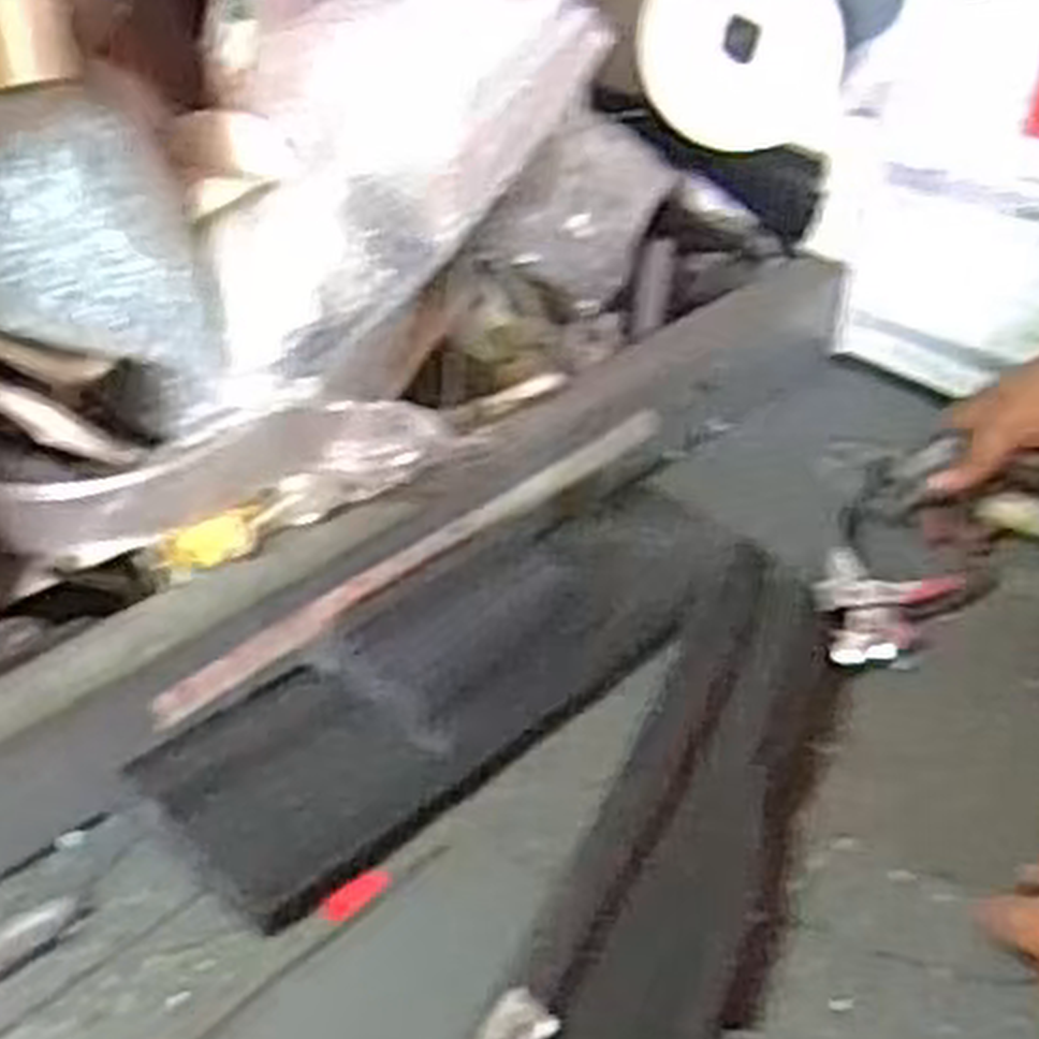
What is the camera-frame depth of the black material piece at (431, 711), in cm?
79.1
